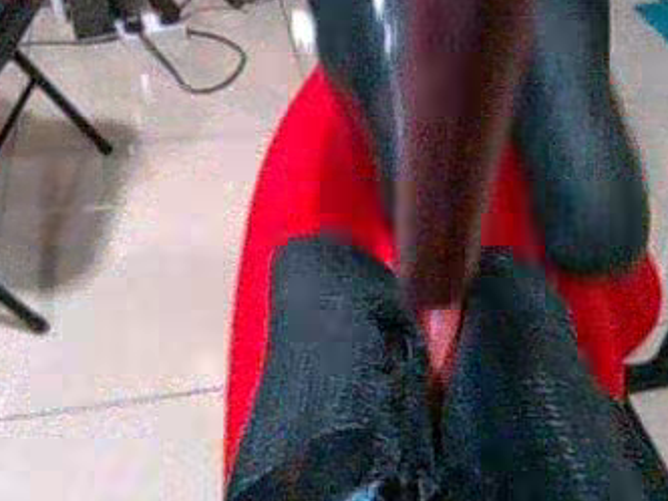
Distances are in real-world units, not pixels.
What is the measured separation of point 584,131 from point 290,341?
6.1cm

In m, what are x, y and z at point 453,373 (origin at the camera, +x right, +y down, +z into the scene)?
(0.011, 0.011, 0.072)

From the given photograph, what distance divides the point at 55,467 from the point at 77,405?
84 millimetres

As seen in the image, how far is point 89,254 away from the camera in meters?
1.208

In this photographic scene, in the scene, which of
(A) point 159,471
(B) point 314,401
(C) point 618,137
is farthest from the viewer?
(A) point 159,471

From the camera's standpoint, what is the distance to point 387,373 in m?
0.066

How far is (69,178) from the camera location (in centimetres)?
133.5

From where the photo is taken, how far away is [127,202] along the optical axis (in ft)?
4.233

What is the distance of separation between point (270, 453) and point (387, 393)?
0.010 metres

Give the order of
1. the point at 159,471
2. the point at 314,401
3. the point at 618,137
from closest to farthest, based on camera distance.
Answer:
1. the point at 314,401
2. the point at 618,137
3. the point at 159,471

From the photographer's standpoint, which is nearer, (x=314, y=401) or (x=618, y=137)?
(x=314, y=401)

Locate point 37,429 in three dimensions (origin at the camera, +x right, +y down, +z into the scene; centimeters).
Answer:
(-36.4, 21.8, 100.2)

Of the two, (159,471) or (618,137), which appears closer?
(618,137)

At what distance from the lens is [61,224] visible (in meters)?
1.255

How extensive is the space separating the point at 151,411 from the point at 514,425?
99.9 centimetres

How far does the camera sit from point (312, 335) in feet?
0.230

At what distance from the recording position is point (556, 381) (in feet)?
0.220

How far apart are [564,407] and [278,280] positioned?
0.031m

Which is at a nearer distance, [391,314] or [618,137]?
[391,314]

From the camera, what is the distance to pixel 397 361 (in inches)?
2.65

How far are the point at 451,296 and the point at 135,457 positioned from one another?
0.962 meters

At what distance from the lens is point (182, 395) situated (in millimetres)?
1032

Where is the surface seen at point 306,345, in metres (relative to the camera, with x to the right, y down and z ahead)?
(-0.002, 0.008, 0.070)
